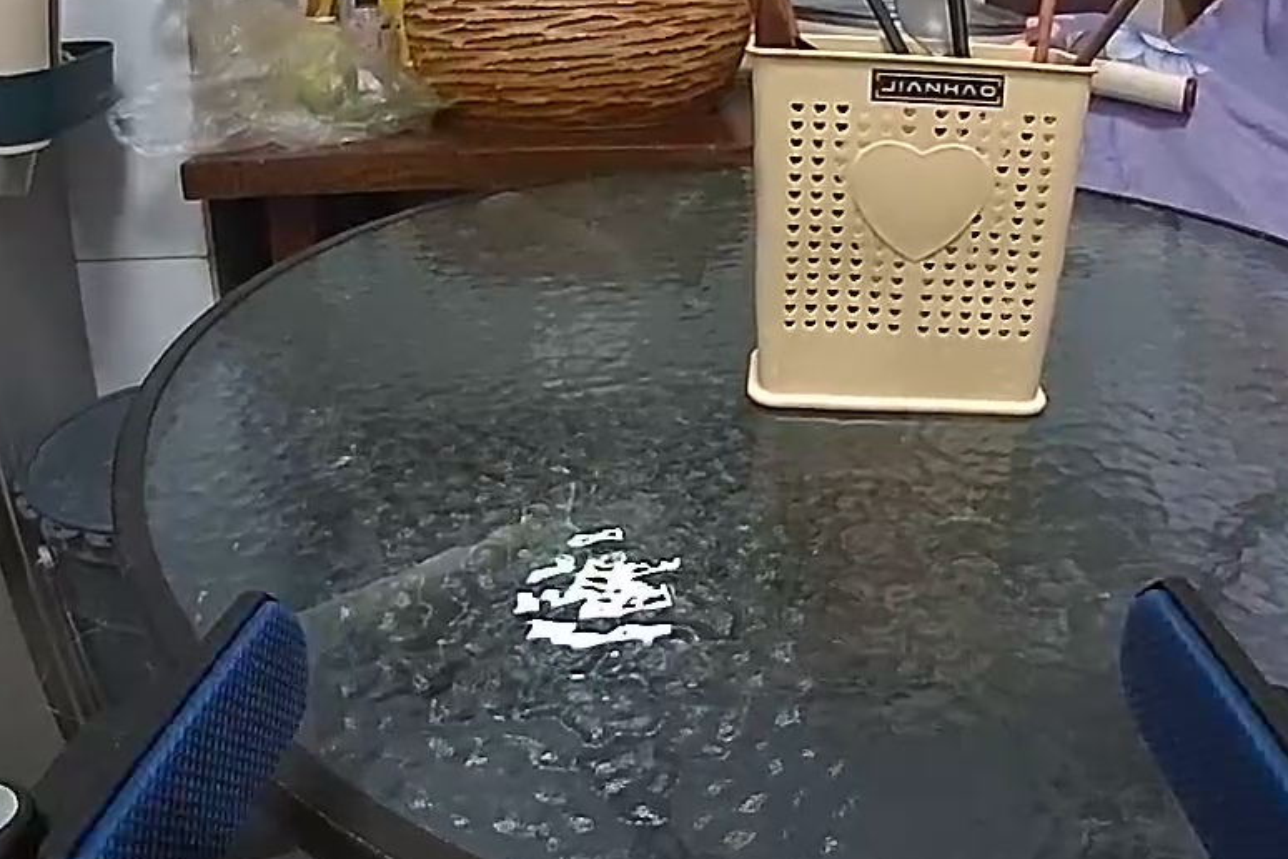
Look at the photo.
- To hide the cream perforated utensil holder located at (907, 182), which half of the photo should you cover, the left or right? Answer in JSON.
- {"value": "right"}
- With the gripper at the image centre, which of its sides is less likely to bump the cream perforated utensil holder located at (907, 182), right or left? Answer in JSON.
- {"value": "left"}
